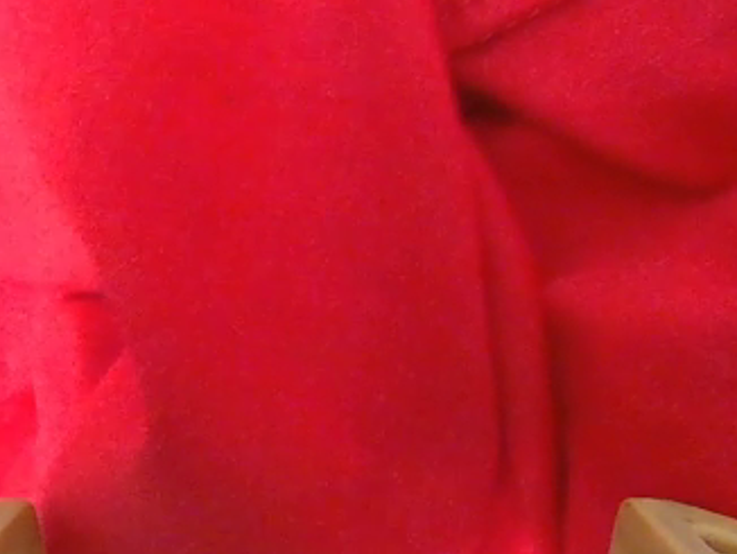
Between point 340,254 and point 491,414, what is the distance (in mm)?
27

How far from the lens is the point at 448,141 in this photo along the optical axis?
0.333 ft

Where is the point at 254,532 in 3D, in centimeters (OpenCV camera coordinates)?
(-1.3, 2.8, 10.0)

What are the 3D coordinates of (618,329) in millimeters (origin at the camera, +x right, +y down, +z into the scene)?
(29, 6, 105)

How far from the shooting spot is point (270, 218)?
9.8 cm

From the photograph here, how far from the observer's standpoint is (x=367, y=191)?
3.92 inches

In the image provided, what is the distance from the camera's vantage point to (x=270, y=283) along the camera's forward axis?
0.098 meters

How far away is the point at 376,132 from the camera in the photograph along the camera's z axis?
99 mm

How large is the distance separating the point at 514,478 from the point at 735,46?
56mm

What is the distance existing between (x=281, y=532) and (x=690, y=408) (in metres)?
0.048

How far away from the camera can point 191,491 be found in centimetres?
9.7

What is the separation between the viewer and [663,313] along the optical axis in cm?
10.3

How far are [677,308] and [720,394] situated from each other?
0.42 inches

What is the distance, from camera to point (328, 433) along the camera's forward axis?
0.334 ft

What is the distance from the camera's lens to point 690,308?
10.3 centimetres

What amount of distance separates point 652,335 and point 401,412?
1.18 inches

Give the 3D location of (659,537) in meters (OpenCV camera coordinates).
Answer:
(0.027, 0.024, 0.085)

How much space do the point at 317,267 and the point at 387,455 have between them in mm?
23
